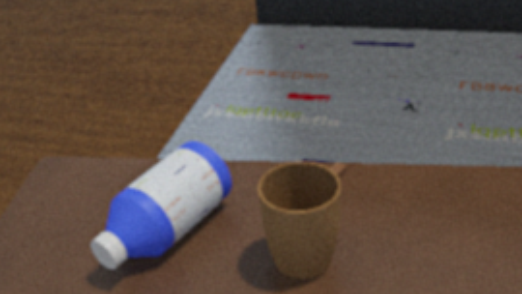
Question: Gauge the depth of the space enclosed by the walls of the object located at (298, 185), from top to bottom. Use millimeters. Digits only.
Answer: 72

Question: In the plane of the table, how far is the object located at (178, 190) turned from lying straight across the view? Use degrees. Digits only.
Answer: 54

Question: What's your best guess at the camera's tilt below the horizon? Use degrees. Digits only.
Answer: 35

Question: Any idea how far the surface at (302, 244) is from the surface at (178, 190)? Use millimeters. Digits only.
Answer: 122

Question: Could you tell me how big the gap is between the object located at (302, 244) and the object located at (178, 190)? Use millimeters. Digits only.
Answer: 62

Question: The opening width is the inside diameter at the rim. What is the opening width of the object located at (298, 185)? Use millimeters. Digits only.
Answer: 61

